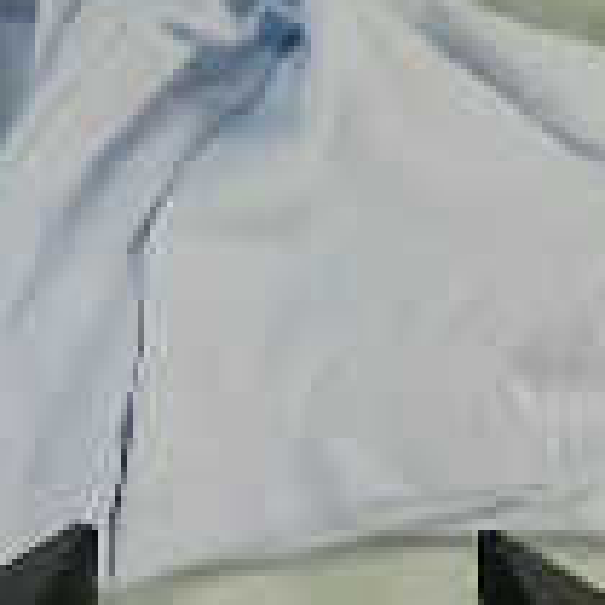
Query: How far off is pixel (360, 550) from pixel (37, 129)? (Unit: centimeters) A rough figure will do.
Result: roughly 17 cm
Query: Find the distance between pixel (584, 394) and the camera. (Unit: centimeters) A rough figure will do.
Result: roughly 46 cm
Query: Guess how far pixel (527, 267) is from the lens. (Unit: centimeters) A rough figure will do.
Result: roughly 42 cm
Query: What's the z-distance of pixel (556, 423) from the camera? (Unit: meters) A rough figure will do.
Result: roughly 0.46 m
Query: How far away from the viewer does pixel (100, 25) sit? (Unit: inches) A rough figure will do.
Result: roughly 13 in
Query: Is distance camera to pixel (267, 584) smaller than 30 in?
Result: yes
